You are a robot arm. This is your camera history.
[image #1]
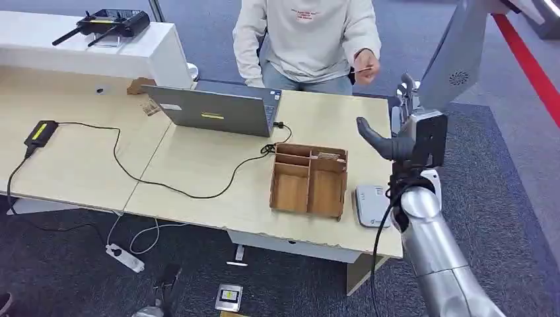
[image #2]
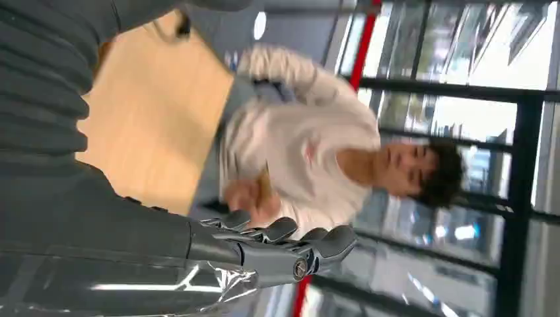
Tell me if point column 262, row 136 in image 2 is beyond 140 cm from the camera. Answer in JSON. {"result": false}
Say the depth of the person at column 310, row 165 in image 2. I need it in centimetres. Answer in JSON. {"result_cm": 99.4}
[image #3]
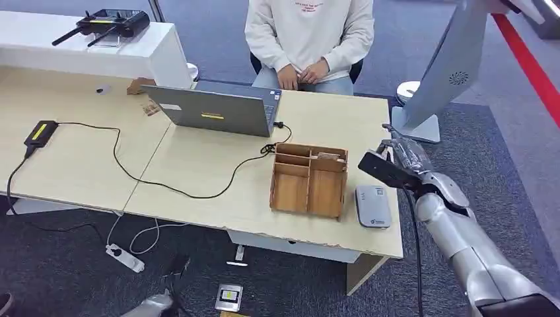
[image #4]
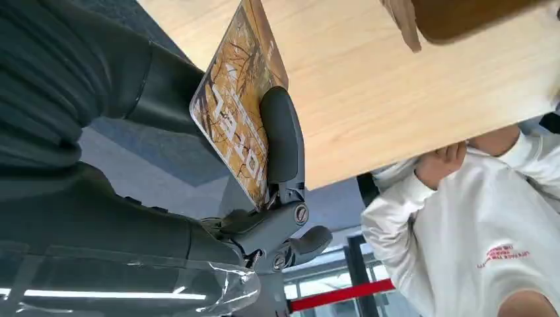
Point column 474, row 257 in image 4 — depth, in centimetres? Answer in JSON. {"result_cm": 71.9}
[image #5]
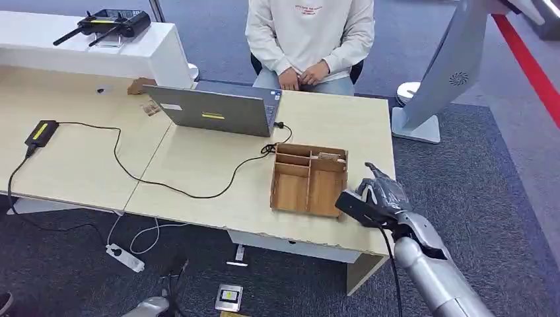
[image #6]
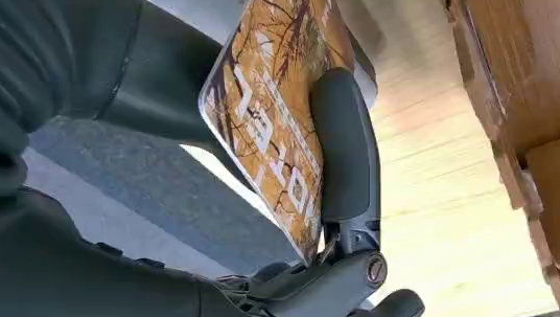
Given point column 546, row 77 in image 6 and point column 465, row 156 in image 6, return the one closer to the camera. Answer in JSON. {"result": "point column 546, row 77 in image 6"}
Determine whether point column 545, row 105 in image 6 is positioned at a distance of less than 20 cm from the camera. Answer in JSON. {"result": true}
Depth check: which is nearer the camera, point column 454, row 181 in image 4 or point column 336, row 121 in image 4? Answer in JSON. {"result": "point column 336, row 121 in image 4"}
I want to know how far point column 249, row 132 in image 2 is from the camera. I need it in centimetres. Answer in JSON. {"result_cm": 101.3}
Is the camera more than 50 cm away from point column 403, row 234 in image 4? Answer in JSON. {"result": true}
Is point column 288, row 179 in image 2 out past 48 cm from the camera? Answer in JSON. {"result": true}
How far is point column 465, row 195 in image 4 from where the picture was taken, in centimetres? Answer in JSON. {"result_cm": 76.3}
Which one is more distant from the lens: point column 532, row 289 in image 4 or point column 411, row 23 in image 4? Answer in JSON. {"result": "point column 532, row 289 in image 4"}
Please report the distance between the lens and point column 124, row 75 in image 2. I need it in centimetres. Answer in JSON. {"result_cm": 44.3}
